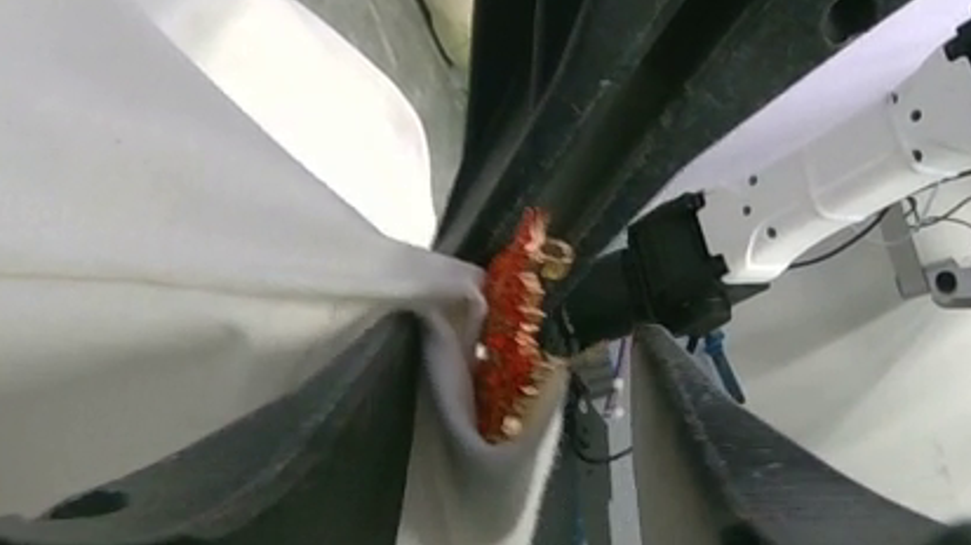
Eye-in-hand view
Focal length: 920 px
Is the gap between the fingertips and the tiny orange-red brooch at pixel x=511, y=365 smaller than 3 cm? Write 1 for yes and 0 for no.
1
